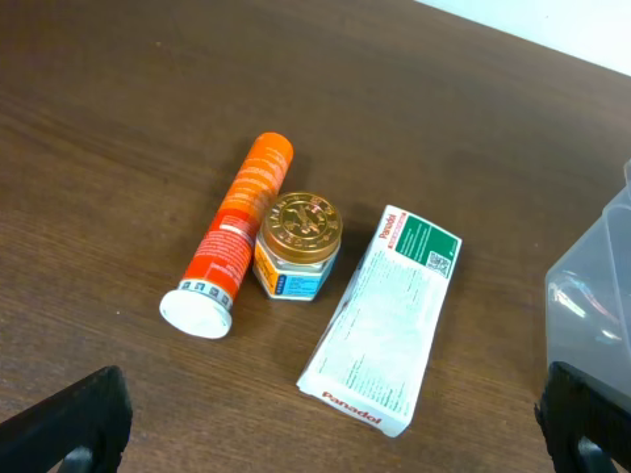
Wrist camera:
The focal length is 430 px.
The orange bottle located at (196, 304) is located five inches from the end effector's fingertips.
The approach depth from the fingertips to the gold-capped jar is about four inches.
